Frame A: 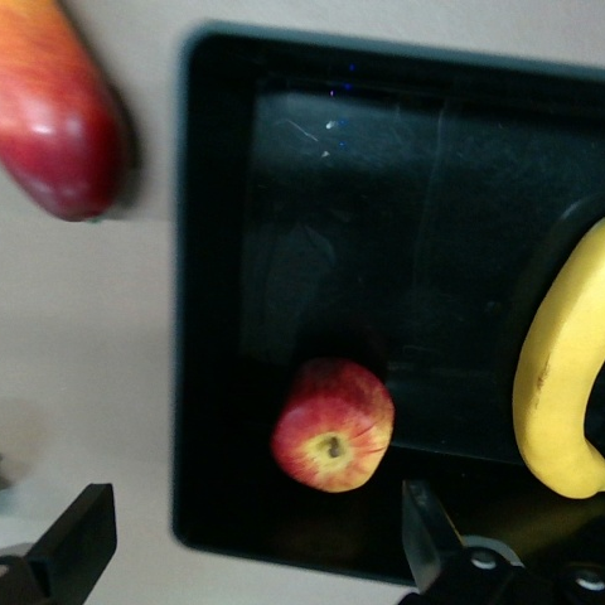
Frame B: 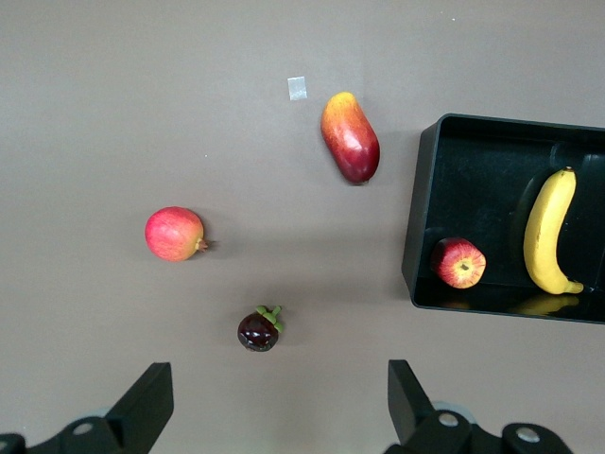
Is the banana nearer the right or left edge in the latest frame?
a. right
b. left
a
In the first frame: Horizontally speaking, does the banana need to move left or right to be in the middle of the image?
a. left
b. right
a
